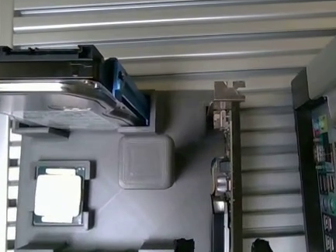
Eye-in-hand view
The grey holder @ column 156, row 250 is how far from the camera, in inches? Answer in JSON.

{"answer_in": 10.5}

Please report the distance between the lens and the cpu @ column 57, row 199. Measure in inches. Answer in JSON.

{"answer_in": 11.4}

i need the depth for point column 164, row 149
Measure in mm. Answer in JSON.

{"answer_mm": 160}

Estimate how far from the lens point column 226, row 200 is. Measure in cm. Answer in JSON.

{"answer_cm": 21.9}

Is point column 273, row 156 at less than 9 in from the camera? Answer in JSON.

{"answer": false}

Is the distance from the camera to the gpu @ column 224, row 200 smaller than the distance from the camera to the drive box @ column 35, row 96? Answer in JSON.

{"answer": false}

